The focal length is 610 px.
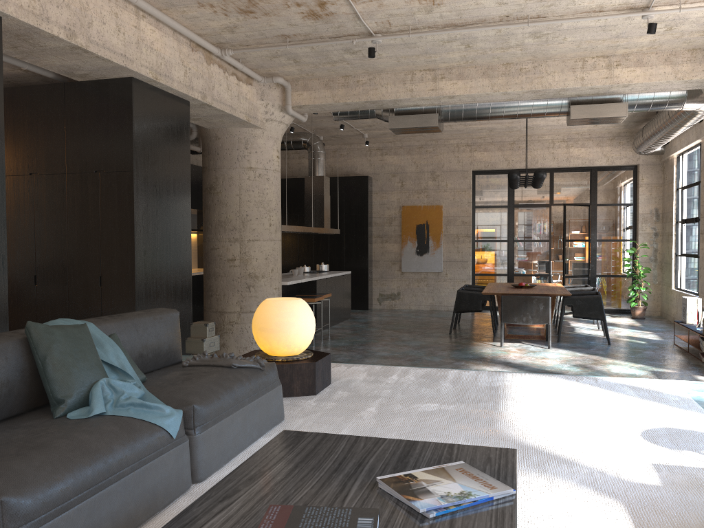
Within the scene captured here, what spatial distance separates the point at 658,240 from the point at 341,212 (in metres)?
6.69

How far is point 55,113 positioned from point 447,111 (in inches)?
191

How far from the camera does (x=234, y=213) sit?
8.00 meters

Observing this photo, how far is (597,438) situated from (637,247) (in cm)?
1052

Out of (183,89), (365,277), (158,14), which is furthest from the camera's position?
(365,277)

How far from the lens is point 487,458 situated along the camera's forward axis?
2.10 m

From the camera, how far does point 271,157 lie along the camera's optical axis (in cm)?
822

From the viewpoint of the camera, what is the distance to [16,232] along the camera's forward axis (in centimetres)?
589

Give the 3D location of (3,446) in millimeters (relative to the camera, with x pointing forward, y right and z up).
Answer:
(2041, -1165, -611)

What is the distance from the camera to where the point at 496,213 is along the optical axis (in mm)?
13540

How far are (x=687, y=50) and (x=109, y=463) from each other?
722 cm

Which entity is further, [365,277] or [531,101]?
[365,277]

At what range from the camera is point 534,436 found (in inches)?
131

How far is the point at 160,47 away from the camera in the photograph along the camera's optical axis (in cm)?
569

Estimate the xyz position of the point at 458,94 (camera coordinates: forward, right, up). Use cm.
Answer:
(745, 131, 207)

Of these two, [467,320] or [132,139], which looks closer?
[132,139]

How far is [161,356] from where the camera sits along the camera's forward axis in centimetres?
335

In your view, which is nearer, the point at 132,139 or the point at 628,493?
the point at 628,493

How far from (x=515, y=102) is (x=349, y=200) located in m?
6.19

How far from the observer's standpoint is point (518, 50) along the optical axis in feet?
22.3

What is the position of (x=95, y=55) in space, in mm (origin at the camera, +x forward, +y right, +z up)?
(4875, -2053, 1669)

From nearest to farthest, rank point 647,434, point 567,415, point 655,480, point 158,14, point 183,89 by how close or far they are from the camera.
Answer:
point 655,480 → point 647,434 → point 567,415 → point 158,14 → point 183,89

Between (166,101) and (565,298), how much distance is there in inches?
248
